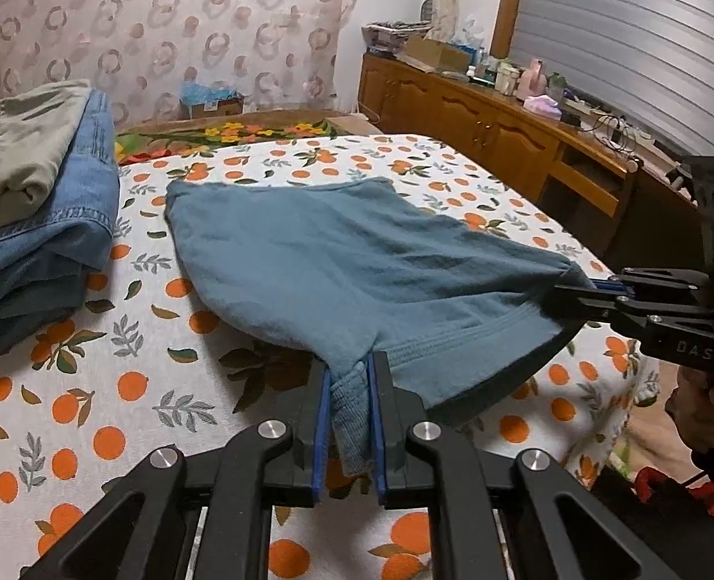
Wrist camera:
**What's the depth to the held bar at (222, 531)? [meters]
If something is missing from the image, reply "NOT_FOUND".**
NOT_FOUND

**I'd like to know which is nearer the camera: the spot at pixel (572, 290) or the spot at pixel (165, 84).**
the spot at pixel (572, 290)

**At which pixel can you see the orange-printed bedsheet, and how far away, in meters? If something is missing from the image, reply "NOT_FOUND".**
(72, 408), 0.149 m

